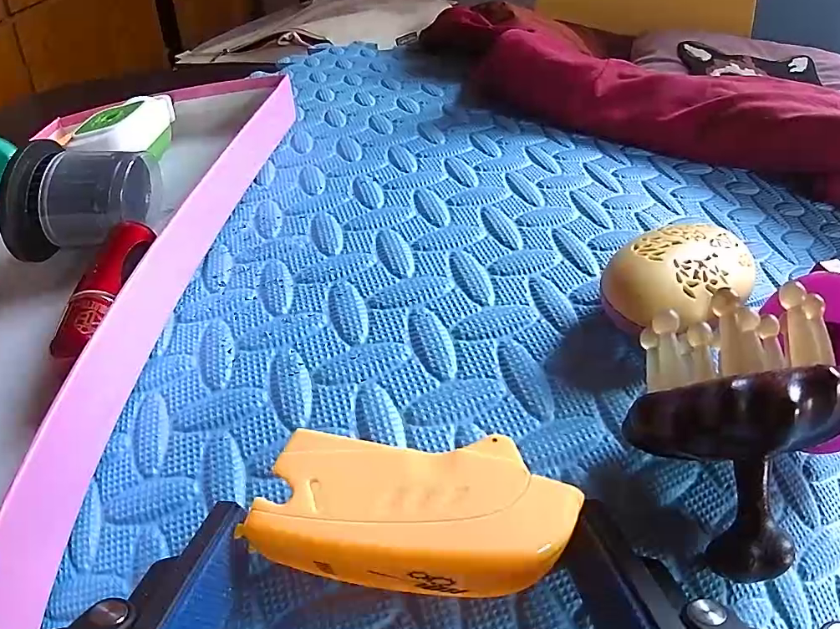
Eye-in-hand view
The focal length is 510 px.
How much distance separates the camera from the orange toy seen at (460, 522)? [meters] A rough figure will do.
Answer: roughly 0.10 m
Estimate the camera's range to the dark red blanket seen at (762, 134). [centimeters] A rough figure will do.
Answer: roughly 21 cm
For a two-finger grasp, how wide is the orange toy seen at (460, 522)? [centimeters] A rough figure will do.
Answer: roughly 3 cm
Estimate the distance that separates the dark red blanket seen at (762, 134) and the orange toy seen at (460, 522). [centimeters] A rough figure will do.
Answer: roughly 27 cm
